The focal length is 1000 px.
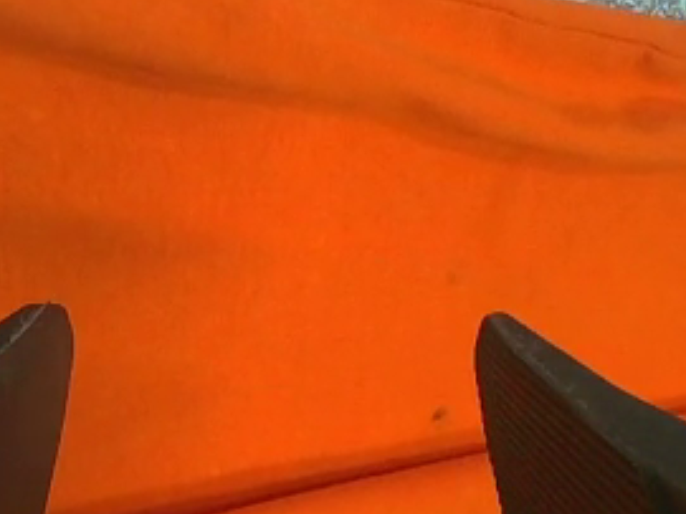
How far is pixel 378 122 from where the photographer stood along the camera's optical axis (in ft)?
0.70

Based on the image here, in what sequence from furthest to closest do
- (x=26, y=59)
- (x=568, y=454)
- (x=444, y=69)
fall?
(x=444, y=69), (x=26, y=59), (x=568, y=454)

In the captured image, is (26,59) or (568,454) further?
(26,59)

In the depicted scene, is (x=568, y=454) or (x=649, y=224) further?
(x=649, y=224)

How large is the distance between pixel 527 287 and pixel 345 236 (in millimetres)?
56

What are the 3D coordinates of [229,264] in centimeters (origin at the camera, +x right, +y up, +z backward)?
(-2.4, -0.1, -21.0)

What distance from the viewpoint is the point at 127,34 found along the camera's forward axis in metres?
0.18

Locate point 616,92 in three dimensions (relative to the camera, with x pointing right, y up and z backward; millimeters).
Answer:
(67, 40, -246)

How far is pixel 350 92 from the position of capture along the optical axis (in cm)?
20.9

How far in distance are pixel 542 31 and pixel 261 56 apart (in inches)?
2.78

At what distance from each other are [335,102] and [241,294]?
0.05m

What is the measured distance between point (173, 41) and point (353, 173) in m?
0.05

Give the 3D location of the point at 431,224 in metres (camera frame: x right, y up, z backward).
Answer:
(0.020, 0.008, -0.232)

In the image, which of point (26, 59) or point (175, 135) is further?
point (175, 135)

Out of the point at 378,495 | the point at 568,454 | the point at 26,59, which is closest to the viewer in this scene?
the point at 568,454

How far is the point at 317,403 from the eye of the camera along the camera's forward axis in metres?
0.23

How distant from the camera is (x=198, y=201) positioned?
0.20 meters

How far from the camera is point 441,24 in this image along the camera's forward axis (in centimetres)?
21.5

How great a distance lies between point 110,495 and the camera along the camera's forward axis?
0.694 feet

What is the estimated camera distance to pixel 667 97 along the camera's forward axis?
0.835ft

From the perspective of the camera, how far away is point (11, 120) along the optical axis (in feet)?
0.57

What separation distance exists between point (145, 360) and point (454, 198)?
80mm

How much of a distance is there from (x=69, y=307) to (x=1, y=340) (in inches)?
2.87
